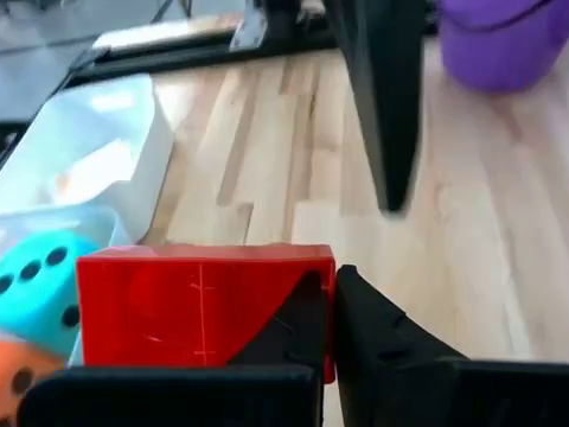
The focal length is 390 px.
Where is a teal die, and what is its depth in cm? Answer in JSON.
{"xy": [27, 304], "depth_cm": 26.3}
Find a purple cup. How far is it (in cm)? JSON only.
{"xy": [504, 36], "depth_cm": 35.5}
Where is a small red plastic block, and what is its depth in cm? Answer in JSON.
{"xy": [180, 301], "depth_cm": 10.1}
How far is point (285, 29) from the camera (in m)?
0.546
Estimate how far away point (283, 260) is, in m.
0.098
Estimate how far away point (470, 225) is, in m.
0.327
